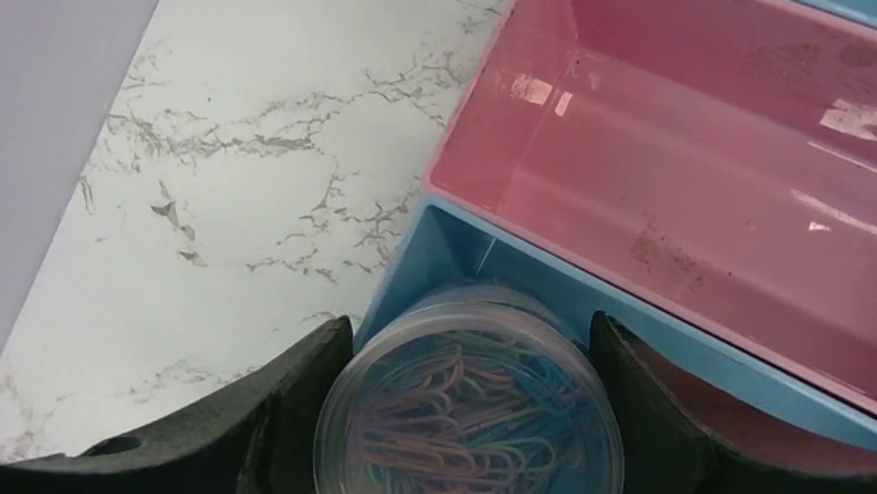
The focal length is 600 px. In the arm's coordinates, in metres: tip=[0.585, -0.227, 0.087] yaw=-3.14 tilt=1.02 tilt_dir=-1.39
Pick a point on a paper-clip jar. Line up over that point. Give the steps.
Paper-clip jar: at (469, 468)
Spot straight below the gripper: (471, 332)
Gap right in the image ≈ 0.009 m
Gap up in the image ≈ -0.026 m
Image right, in the arm's axes = (cos(yaw), sin(yaw)) = (cos(-3.14), sin(-3.14)) = (-1.000, -0.002)
Image up, in the arm's axes = (-sin(yaw), cos(yaw)) = (0.002, -1.000)
Move = gap right * image right + gap up * image up = 0.009 * (-1.000, -0.002) + (-0.026) * (0.002, -1.000) = (-0.009, 0.026) m
Goal = tip + move = (0.585, -0.227) + (-0.009, 0.026) = (0.576, -0.201) m
Length of the move = sqrt((-0.009)^2 + 0.026^2) = 0.028 m
Lined up already (within 0.02 m)? 0.028 >= 0.02, so no
